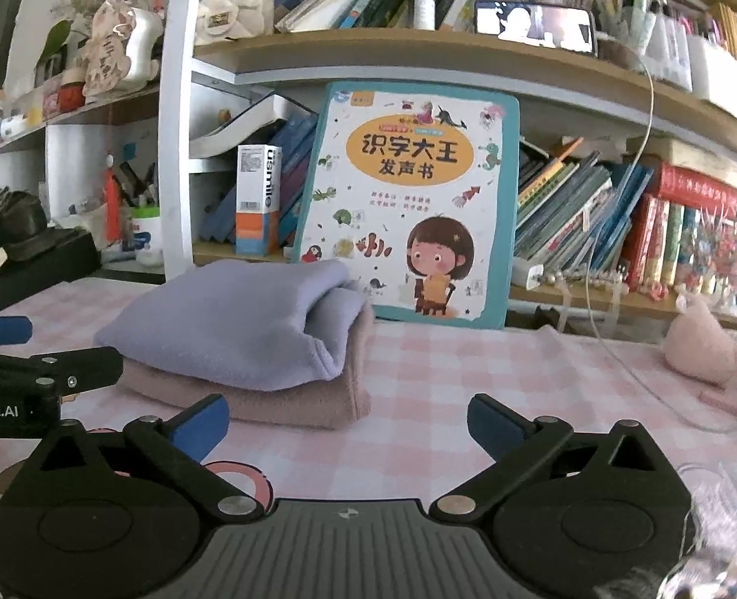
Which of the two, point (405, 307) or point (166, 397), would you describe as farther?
point (405, 307)

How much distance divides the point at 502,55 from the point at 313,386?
0.411m

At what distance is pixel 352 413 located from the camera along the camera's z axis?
0.215 meters

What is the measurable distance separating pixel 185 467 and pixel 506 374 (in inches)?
11.36

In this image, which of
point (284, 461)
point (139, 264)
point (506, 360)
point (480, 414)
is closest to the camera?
point (480, 414)

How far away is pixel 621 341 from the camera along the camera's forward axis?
0.376 metres

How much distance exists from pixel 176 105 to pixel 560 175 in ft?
1.670

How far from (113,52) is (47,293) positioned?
1.238 feet

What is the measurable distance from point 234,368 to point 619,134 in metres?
0.663

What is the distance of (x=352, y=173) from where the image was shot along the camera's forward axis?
1.365 ft

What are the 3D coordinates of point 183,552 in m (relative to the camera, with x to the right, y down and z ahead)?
(-0.026, 0.036, 0.039)

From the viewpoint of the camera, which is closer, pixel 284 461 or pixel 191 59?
pixel 284 461

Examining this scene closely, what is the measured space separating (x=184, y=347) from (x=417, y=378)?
17.7cm

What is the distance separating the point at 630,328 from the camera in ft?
1.302

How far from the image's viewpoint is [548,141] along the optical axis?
52.1 cm

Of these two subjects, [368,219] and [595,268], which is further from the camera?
[595,268]

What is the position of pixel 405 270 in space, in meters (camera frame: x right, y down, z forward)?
(0.040, -0.031, 0.400)

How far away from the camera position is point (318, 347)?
0.647 ft

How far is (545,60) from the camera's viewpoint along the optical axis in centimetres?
33.1

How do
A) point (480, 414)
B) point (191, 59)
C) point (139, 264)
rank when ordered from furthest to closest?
1. point (139, 264)
2. point (191, 59)
3. point (480, 414)

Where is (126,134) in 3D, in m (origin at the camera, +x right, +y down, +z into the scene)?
(-0.591, -0.418, 0.718)

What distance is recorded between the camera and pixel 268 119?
1.399 ft

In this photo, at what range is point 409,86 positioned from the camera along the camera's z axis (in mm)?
404
